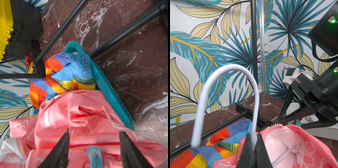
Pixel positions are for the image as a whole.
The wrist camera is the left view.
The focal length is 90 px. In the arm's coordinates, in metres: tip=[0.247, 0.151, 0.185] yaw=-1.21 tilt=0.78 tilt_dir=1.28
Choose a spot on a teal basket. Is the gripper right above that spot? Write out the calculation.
Teal basket: pixel (109, 93)
Where the gripper would land: (138, 103)
Offset right in the image ≈ -0.028 m
Offset up in the image ≈ 0.031 m
Image right, in the arm's axes = (cos(yaw), sin(yaw)) = (cos(-1.21), sin(-1.21)) = (0.353, -0.936)
Image up, in the arm's axes = (-sin(yaw), cos(yaw)) = (0.936, 0.353)
Move = offset right × image right + offset up × image up = -0.028 × (0.353, -0.936) + 0.031 × (0.936, 0.353) = (0.019, 0.037) m
Goal = tip + move = (0.247, 0.151) + (0.019, 0.037) = (0.266, 0.188) m
Distance to move = √(0.019² + 0.037²) = 0.042 m
Lined up (within 0.02 m)? 0.042 ≥ 0.02, so no
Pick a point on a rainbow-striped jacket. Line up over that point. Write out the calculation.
Rainbow-striped jacket: pixel (66, 70)
Where the gripper would land: (138, 103)
Offset right in the image ≈ -0.097 m
Offset up in the image ≈ 0.071 m
Image right, in the arm's axes = (cos(yaw), sin(yaw)) = (cos(-1.21), sin(-1.21)) = (0.353, -0.936)
Image up, in the arm's axes = (-sin(yaw), cos(yaw)) = (0.936, 0.353)
Move = offset right × image right + offset up × image up = -0.097 × (0.353, -0.936) + 0.071 × (0.936, 0.353) = (0.032, 0.116) m
Goal = tip + move = (0.247, 0.151) + (0.032, 0.116) = (0.279, 0.267) m
Distance to move = √(0.032² + 0.116²) = 0.120 m
Lined up already (within 0.02 m)? 0.120 ≥ 0.02, so no
